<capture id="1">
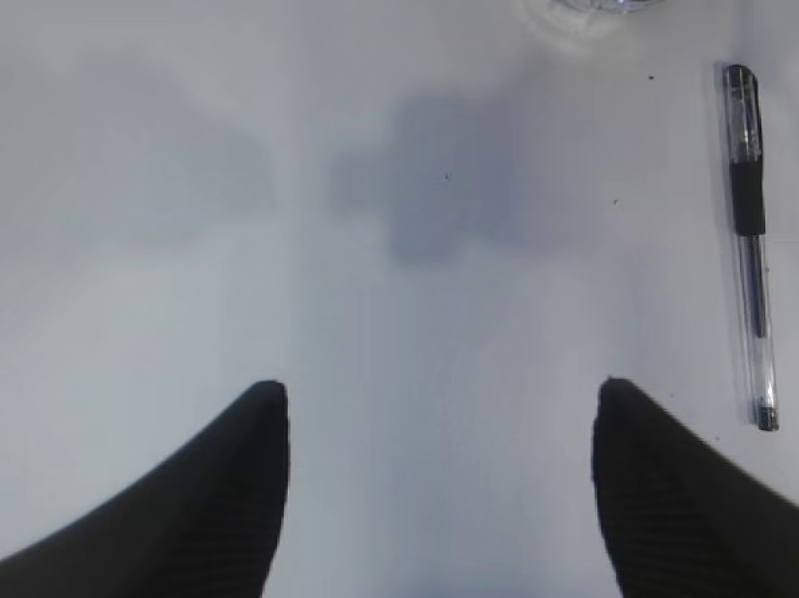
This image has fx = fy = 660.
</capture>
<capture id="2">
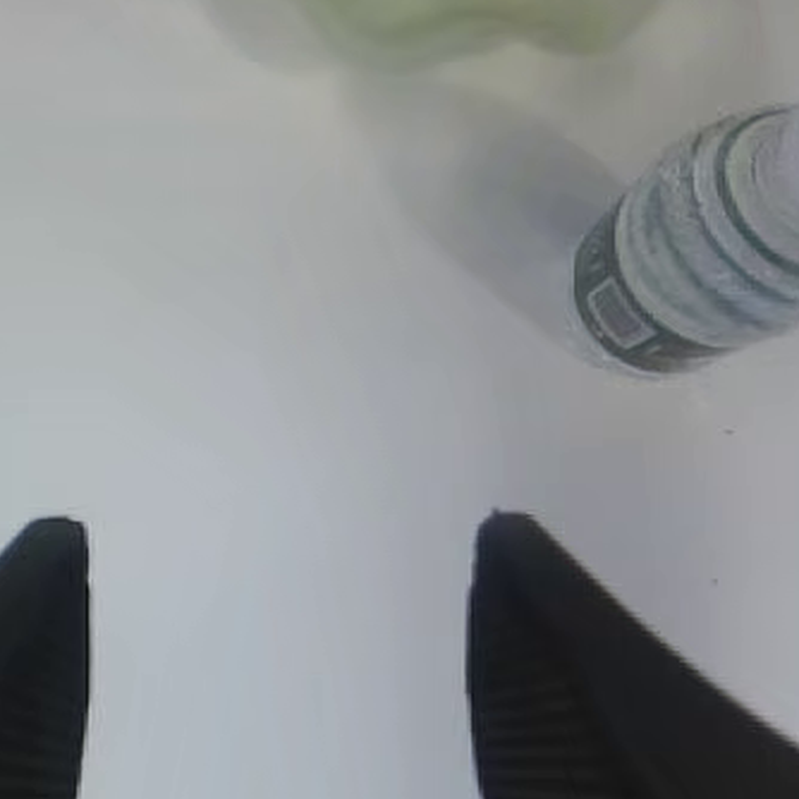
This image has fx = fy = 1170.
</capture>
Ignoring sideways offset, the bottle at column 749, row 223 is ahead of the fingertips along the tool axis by 6.6 in.
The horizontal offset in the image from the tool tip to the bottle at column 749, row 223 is 4.5 in right.
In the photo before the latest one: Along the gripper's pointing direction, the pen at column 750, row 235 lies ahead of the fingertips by 6.2 in.
